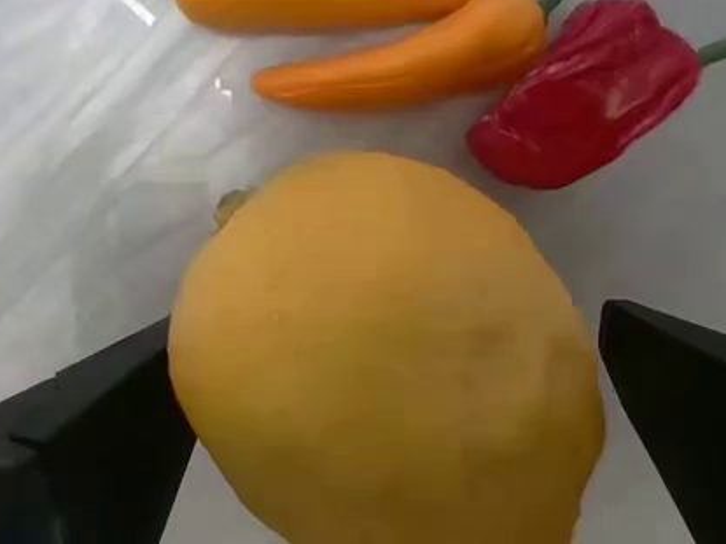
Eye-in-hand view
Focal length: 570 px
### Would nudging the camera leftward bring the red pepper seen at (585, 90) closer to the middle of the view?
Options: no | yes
no

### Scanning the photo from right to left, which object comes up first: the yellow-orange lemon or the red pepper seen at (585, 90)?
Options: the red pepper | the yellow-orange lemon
the red pepper

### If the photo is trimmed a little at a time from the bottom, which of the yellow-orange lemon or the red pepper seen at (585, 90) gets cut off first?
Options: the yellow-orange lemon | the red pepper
the yellow-orange lemon

